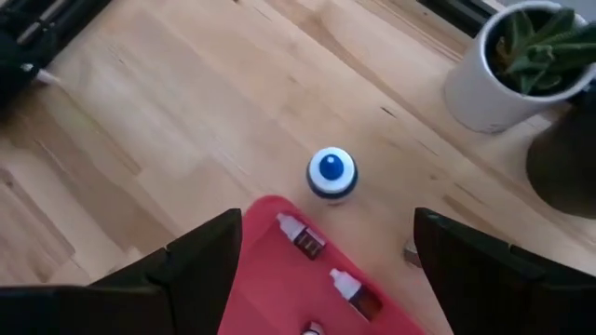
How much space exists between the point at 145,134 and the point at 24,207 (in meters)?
0.145

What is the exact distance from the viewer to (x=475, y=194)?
0.261m

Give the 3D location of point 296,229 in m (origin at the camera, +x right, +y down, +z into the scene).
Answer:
(-0.006, 0.051, 0.253)

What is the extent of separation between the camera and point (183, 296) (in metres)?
0.065

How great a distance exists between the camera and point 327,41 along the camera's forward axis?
29.9 centimetres

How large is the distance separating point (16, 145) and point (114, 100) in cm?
11.6

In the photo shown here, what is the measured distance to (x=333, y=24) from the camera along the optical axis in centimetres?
30.1

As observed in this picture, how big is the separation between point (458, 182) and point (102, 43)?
392 mm

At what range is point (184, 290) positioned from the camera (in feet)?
0.213

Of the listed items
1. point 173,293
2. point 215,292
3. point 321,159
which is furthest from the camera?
point 321,159

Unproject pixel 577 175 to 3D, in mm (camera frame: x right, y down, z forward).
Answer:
(175, 4, 191)

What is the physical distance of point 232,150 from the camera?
11.45 inches

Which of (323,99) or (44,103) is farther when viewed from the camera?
(44,103)

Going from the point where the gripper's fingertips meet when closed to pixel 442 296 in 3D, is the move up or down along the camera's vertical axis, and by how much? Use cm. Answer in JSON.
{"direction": "down", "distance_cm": 1.9}

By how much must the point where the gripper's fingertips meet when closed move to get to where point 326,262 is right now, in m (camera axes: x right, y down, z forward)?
(0.009, 0.063, 0.154)

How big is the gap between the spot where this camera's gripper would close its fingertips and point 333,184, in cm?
7.1

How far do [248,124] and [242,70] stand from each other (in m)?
0.058

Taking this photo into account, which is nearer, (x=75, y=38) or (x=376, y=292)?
(x=376, y=292)

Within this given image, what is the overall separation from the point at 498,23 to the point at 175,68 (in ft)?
0.947

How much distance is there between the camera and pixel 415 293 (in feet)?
0.826

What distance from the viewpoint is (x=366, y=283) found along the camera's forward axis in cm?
25.4

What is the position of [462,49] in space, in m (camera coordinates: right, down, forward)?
(0.149, -0.112, 0.283)

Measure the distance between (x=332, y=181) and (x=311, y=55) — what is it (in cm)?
16.9

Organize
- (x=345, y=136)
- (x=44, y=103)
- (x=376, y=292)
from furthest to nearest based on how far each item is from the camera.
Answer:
1. (x=44, y=103)
2. (x=345, y=136)
3. (x=376, y=292)

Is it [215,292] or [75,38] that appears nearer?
[215,292]

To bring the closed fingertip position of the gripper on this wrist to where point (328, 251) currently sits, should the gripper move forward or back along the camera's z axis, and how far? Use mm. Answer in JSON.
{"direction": "forward", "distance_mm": 155}

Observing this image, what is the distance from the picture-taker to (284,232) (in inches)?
10.14
